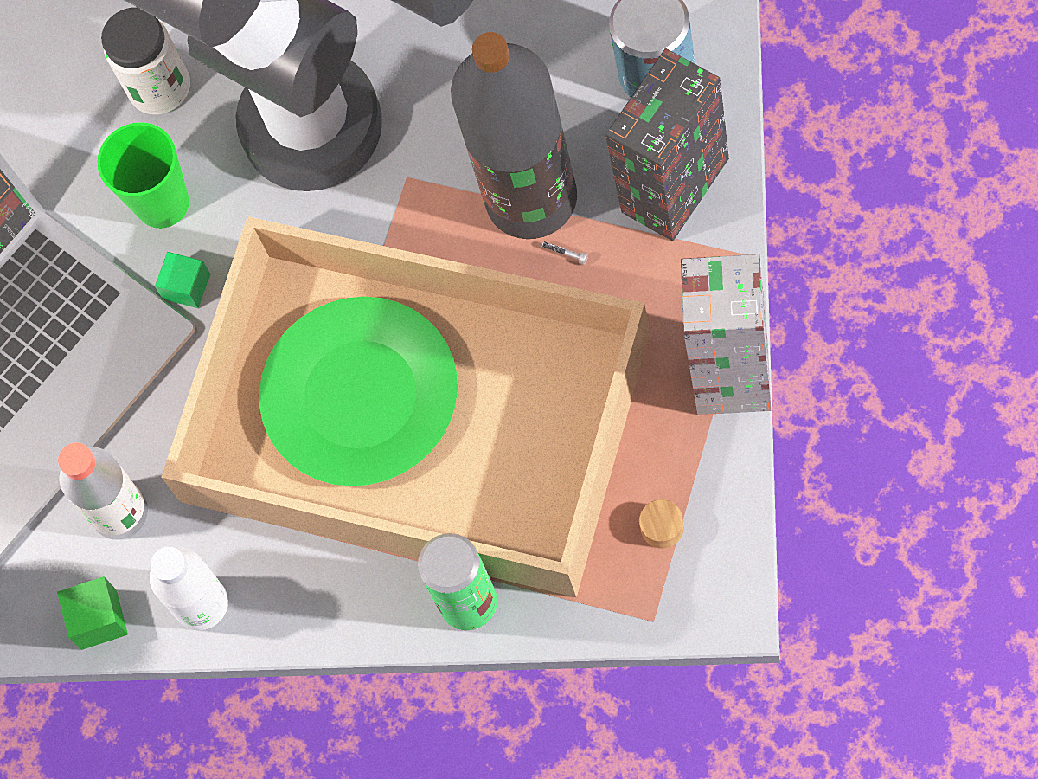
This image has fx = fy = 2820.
(1) distance camera the cylinder at pixel (661, 524)
Report lengths in metres. No need to be exact. Return JSON.
Solution: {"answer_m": 2.5}
(2) distance camera the box at pixel (669, 144)
Report lengths in metres. No need to be exact. Return JSON.
Solution: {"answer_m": 2.5}
(3) distance camera the can at pixel (458, 582)
Report lengths in metres. No need to be exact. Return JSON.
Solution: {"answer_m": 2.4}
(4) distance camera the point at (681, 94)
Report lengths in metres. No need to be exact. Return JSON.
Solution: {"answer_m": 2.5}
(5) distance camera the point at (728, 481)
Report lengths in metres. No need to be exact. Return JSON.
Solution: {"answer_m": 2.5}
(6) distance camera the point at (421, 548)
Report lengths in metres. No need to be exact. Return JSON.
Solution: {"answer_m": 2.5}
(7) Find the real distance, not the image one, between the box at pixel (669, 144) and the can at pixel (458, 582). Report lengths in metres. No need to be exact. Return JSON.
Solution: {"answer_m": 0.4}
(8) distance camera the point at (309, 695)
Report lengths in metres. No need to be exact. Return JSON.
Solution: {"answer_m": 3.5}
